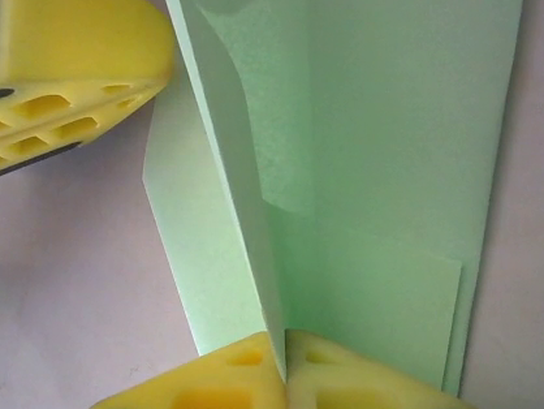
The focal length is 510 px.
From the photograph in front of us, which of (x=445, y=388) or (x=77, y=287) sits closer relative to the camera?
(x=445, y=388)

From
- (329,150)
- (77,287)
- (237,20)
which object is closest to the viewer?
(329,150)

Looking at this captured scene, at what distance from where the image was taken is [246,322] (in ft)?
0.38

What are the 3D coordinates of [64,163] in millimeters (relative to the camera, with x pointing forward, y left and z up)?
(184, 75, 15)

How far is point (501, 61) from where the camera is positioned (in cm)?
8.0

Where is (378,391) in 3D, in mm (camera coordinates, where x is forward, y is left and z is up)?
(72, -15, -26)

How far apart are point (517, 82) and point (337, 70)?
1.39 inches

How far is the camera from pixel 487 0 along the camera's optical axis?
82 millimetres

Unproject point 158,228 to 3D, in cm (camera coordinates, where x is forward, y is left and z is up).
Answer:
(14.0, 3.1, -0.6)

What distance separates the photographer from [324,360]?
8.2 centimetres

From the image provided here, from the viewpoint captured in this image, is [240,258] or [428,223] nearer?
[428,223]

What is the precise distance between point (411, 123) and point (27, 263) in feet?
0.54

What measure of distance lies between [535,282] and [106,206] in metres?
0.12

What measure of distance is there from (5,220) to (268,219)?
0.15 meters

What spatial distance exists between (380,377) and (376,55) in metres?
0.06

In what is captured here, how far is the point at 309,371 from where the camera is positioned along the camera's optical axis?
0.08 meters

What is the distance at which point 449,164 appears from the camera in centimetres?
8.5

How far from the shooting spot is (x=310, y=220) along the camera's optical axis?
0.10m

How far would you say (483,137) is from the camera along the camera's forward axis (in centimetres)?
8.1

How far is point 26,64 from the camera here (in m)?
0.09

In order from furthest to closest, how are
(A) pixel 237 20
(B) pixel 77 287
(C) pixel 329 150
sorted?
(B) pixel 77 287, (A) pixel 237 20, (C) pixel 329 150

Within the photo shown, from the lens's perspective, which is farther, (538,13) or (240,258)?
(240,258)

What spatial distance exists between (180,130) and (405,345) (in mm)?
81
